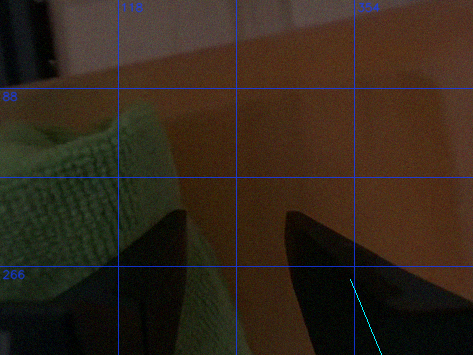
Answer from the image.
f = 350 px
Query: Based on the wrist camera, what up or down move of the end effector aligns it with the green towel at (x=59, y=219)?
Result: up: 12mm
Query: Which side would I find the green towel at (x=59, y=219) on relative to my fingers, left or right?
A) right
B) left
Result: B
